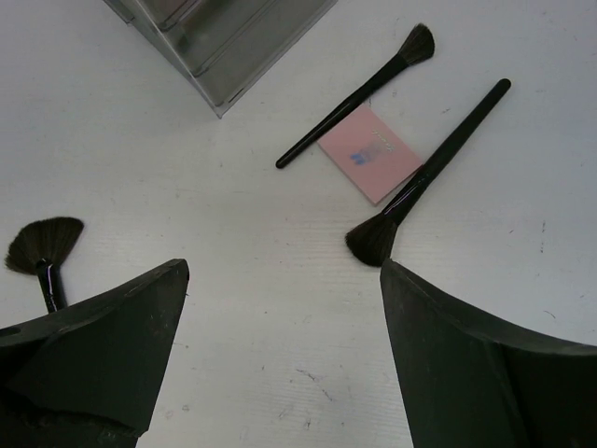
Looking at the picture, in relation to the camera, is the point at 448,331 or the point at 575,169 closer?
the point at 448,331

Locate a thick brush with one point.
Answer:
(448, 151)

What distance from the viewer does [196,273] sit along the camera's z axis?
31.3cm

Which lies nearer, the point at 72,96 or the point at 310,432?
the point at 310,432

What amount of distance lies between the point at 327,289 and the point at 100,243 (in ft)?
0.69

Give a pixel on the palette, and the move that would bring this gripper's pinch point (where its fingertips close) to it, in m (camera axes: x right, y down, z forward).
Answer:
(370,153), offset (0.065, -0.079, 0.150)

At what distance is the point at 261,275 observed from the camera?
0.30 meters

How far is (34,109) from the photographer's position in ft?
1.22

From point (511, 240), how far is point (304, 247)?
162 millimetres

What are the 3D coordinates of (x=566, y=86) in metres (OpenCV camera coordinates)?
(0.220, -0.118, 0.296)

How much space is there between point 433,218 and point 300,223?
10.7 centimetres

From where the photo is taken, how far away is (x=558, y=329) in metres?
0.26

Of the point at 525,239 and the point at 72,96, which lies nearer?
the point at 525,239

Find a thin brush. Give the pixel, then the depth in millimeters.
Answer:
[357,95], 315 millimeters

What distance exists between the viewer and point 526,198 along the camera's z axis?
285 millimetres

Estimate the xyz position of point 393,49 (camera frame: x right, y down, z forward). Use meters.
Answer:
(0.084, -0.161, 0.325)

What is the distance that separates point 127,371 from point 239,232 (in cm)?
21.9

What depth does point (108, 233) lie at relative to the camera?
0.33 m

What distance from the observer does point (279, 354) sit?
0.29 m

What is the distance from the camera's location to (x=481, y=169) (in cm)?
29.4
